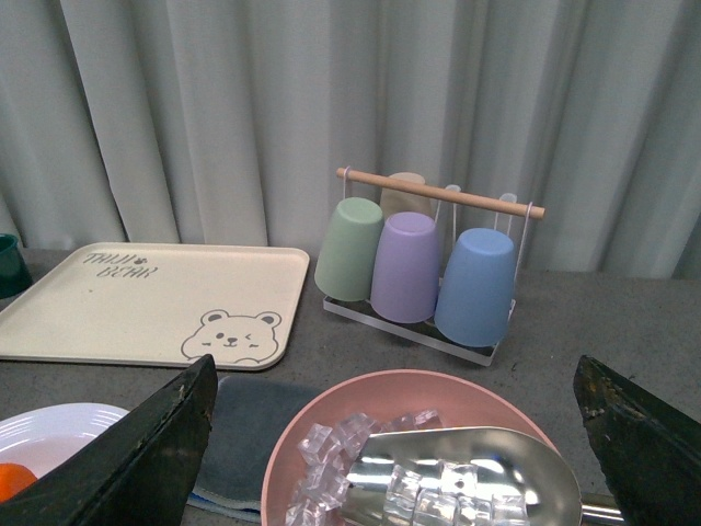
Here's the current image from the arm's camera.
Tell me which is closer to the gripper: the plate at x=39, y=438 or the pink bowl at x=386, y=395.
Closest is the pink bowl.
